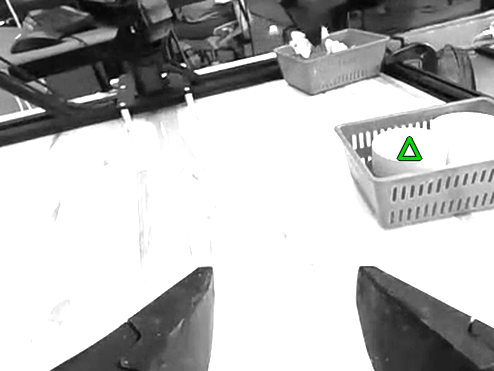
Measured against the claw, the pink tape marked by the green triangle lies right.
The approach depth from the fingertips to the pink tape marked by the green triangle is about 10 inches.
